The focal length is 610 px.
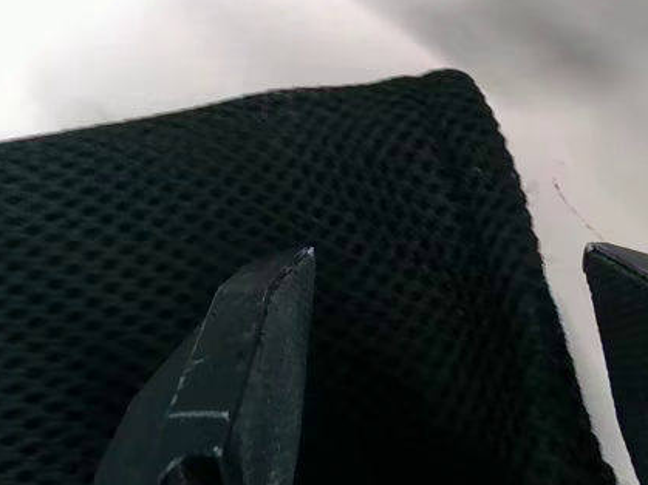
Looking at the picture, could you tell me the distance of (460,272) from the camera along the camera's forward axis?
0.105 m

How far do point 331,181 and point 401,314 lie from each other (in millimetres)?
30

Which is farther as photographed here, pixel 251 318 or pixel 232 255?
pixel 232 255

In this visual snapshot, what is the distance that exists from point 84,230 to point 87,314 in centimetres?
1.6

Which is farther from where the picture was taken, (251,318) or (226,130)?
(226,130)

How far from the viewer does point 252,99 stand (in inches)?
4.85

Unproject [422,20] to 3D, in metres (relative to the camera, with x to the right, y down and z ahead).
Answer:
(0.029, -0.065, 0.175)

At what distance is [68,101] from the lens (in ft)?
0.488

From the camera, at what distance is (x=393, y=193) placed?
114mm

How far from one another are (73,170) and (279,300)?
0.191 ft

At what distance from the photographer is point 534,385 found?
9.2 cm

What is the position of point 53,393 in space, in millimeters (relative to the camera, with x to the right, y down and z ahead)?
(-41, 23, 99)

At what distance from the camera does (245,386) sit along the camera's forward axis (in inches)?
2.58

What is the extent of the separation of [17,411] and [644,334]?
90 mm

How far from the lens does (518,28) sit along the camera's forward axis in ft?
0.569

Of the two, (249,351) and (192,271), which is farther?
(192,271)

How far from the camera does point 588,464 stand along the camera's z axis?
0.086 meters

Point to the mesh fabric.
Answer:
(129,249)
